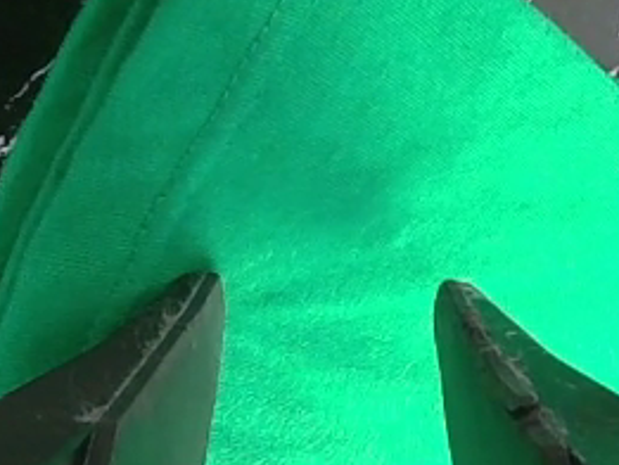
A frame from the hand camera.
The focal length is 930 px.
Q: Camera distance of the spot at x=243, y=122?
A: ~5.2 inches
Q: Need depth of the spot at x=513, y=55 from the camera.
A: ~5.8 inches
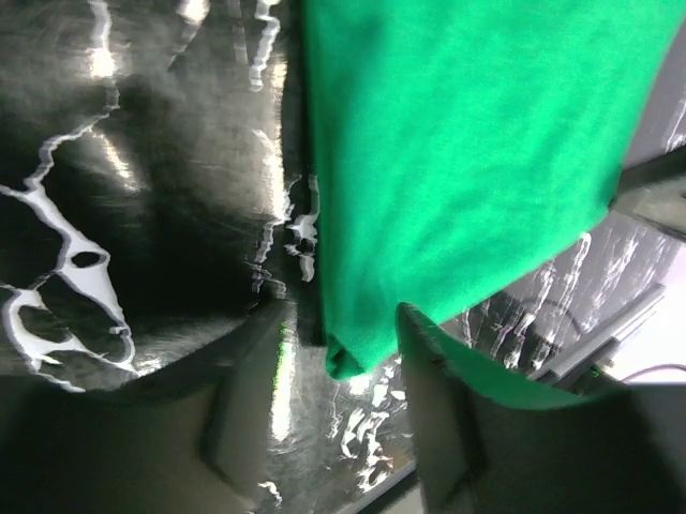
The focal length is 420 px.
Q: Camera distance of the spot at x=500, y=450?
A: ~2.1 inches
Q: Need depth of the spot at x=414, y=472 from the camera.
A: ~12.5 inches
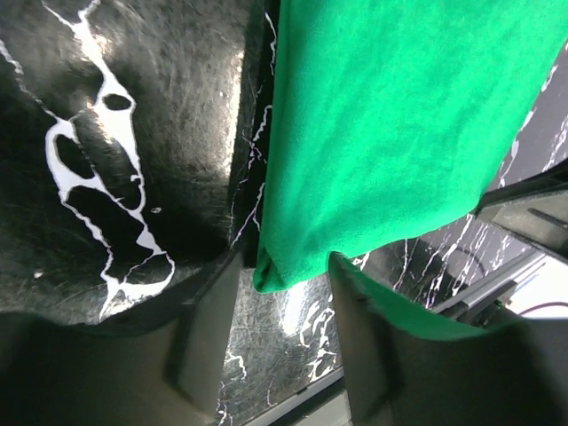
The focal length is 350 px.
Q: Camera distance of the spot at x=276, y=266?
A: ~6.1 inches
Q: Need depth of the spot at x=475, y=261 from the camera.
A: ~15.2 inches
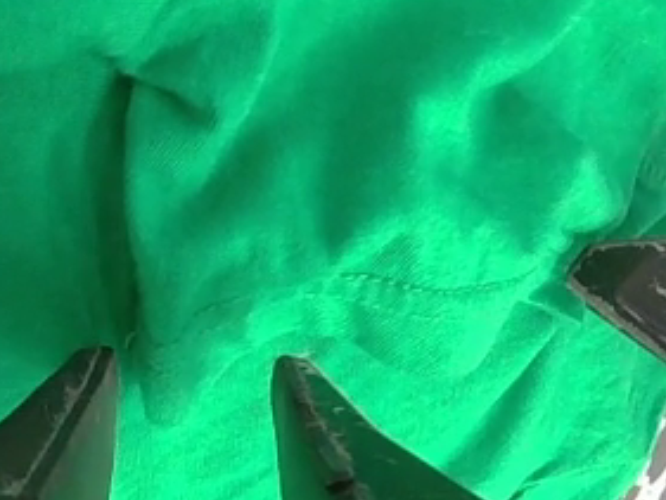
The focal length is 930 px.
Q: Camera distance of the spot at x=394, y=285?
A: ~6.5 inches
Q: Need depth of the spot at x=245, y=302 from the camera.
A: ~6.0 inches
